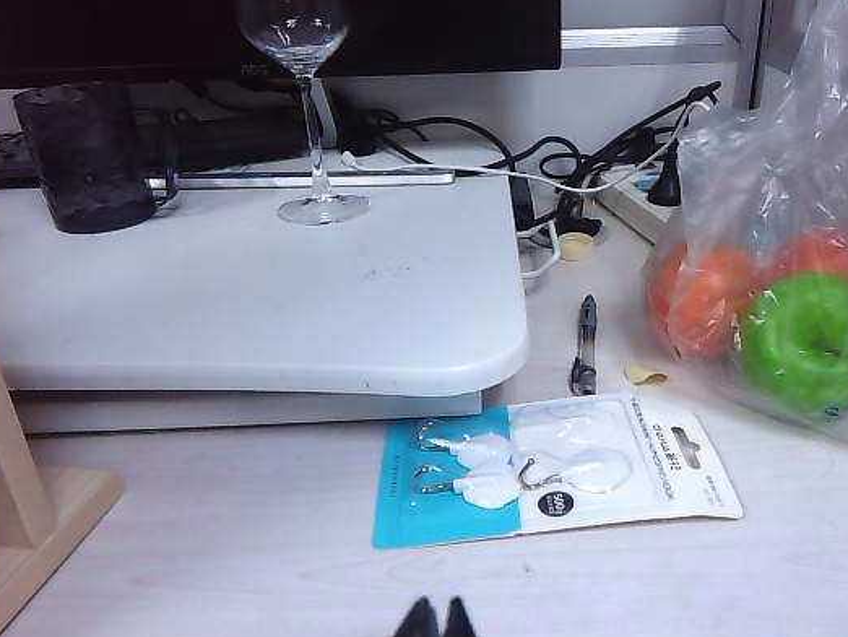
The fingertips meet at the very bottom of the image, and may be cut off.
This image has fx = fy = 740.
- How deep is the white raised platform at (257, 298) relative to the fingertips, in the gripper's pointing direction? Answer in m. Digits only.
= 0.334
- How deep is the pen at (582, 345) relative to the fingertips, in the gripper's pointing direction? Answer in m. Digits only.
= 0.357
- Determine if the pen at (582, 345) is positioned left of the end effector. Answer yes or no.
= no
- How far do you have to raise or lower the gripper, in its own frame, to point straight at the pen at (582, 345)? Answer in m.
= down 0.195
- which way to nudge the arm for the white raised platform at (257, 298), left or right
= left
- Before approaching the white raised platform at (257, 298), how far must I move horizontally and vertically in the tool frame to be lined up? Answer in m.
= left 0.155 and down 0.148
